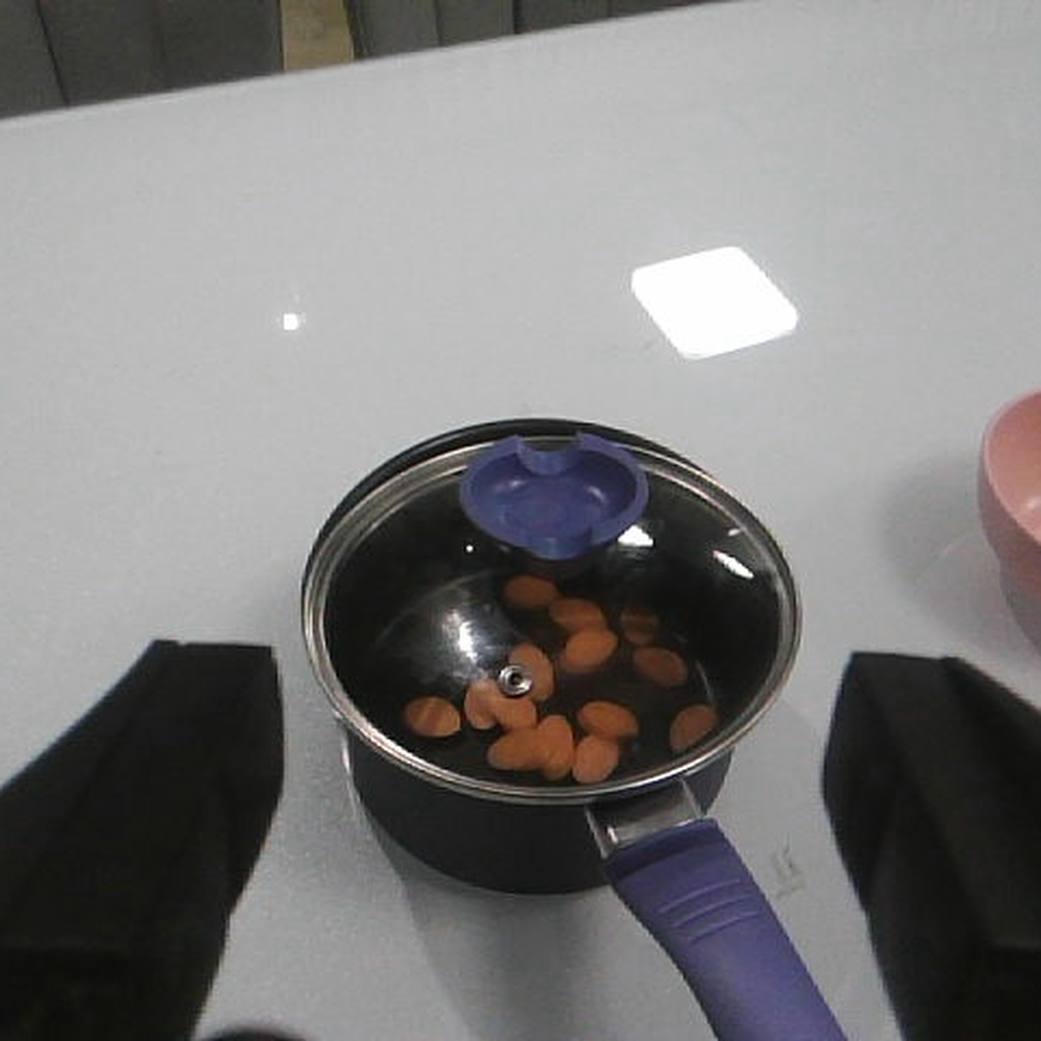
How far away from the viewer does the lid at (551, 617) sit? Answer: Approx. 39.1 cm.
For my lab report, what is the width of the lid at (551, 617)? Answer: Approx. 17.0 cm.
